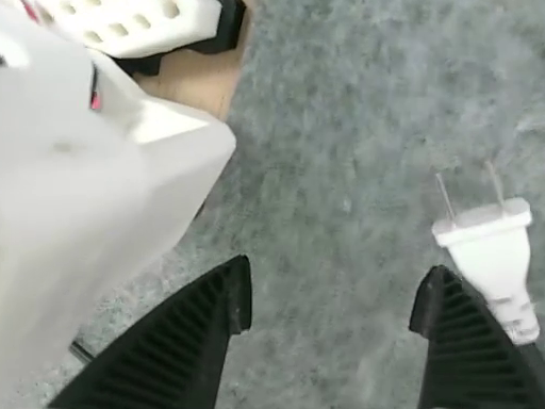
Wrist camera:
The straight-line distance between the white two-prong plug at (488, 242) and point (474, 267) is 0.8 cm.
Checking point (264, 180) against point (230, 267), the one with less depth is point (230, 267).
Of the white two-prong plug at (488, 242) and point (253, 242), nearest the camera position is the white two-prong plug at (488, 242).
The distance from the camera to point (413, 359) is 15.7 cm.
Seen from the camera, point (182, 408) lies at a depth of 8.6 cm.
